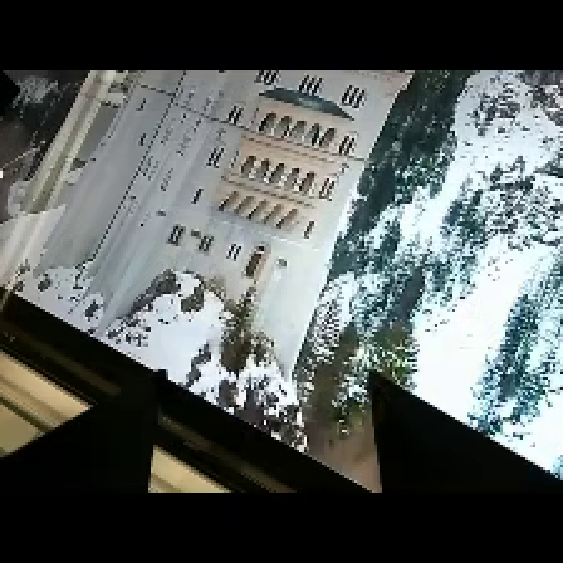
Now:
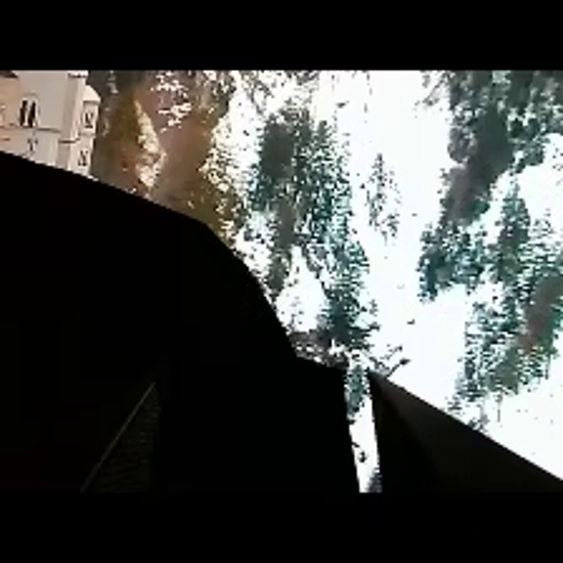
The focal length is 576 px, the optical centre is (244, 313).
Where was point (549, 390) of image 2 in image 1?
out of view
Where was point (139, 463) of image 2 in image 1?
on the gripper
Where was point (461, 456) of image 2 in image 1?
on the gripper
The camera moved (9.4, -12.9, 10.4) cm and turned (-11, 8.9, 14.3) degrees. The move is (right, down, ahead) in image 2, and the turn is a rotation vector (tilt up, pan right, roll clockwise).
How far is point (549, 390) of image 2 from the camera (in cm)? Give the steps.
In image 1: out of view, so can't triangulate
Depth by eye ≈ 34.9 cm
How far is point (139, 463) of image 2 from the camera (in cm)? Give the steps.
In image 1: it moves with the camera, so can't triangulate
Depth by eye ≈ 14.4 cm
